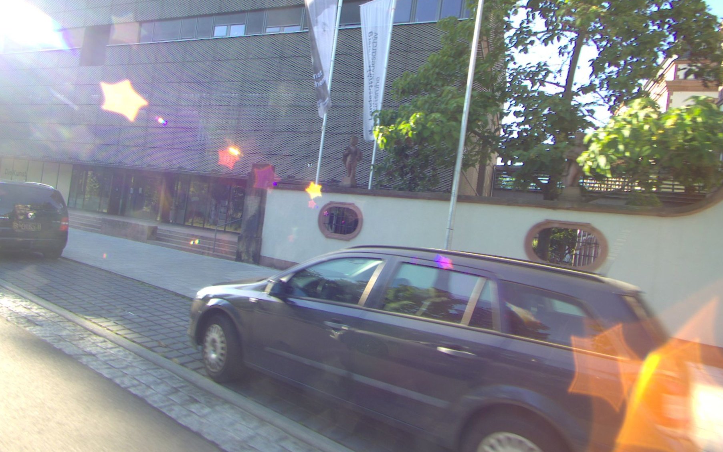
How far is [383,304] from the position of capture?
301cm

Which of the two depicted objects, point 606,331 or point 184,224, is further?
point 184,224

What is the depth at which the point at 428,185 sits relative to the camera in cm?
1275

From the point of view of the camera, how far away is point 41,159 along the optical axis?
75.5 feet

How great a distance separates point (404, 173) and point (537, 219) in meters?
4.68

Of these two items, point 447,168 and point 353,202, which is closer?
point 353,202

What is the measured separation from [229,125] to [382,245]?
1268cm

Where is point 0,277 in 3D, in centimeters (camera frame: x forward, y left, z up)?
(736, 674, -93)

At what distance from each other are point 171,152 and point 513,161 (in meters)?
17.7

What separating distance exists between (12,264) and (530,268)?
437 inches

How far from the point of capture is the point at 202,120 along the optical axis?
65.2ft

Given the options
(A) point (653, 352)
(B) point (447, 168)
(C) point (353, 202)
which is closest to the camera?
(A) point (653, 352)

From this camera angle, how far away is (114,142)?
22.3 meters

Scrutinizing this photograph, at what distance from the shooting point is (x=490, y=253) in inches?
339

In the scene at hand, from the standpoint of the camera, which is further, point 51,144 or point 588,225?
point 51,144

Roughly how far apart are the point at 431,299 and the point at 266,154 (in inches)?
639

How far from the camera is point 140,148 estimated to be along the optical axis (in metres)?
21.3

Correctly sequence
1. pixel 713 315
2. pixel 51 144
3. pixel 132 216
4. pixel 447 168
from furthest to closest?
1. pixel 51 144
2. pixel 132 216
3. pixel 447 168
4. pixel 713 315

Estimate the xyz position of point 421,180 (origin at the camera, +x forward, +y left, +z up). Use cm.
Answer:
(1239, -186, 136)

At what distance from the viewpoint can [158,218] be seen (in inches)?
857

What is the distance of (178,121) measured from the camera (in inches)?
805

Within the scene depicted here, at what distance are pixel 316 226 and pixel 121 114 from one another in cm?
1722

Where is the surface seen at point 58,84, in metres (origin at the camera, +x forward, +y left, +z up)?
(24.30, 18.52, 8.27)
